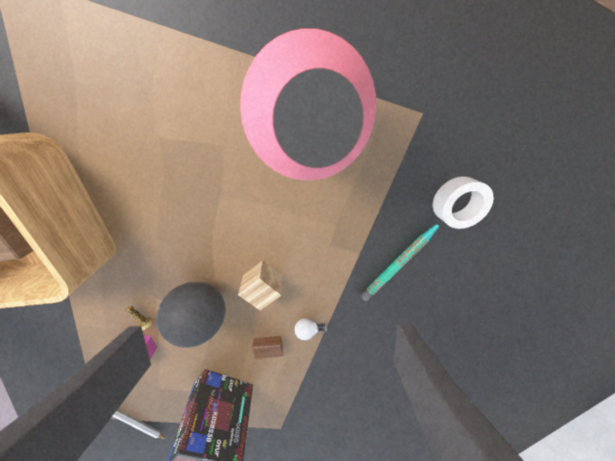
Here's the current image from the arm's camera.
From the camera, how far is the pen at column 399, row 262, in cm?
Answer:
27.8 centimeters.
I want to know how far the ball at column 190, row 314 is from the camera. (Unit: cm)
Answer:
23.2 centimeters.
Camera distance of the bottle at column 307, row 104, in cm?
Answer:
7.7 centimeters.
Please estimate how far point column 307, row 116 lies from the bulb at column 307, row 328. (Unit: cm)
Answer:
27.7 centimeters.
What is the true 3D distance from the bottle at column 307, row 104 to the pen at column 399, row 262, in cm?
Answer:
24.1 centimeters.
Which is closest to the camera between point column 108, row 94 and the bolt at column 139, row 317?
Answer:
Point column 108, row 94.
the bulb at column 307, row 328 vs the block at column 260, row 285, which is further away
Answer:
The bulb.
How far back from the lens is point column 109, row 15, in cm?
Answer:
16.9 centimeters.
